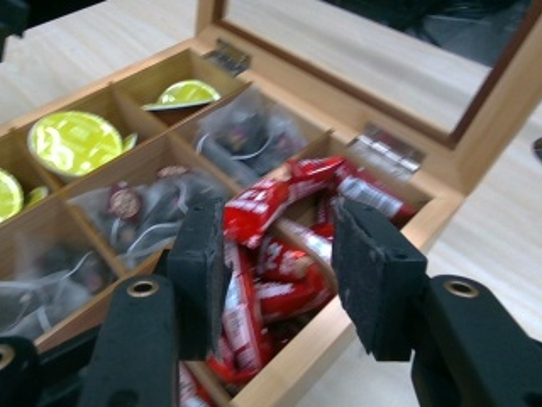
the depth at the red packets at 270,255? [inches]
7.0 inches.
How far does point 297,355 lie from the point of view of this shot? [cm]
14.0 centimeters.
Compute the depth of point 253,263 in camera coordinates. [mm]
185 millimeters.
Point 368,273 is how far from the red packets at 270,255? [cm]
10.0 centimeters.
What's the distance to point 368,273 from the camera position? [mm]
81 millimeters.
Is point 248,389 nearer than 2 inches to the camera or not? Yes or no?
No.
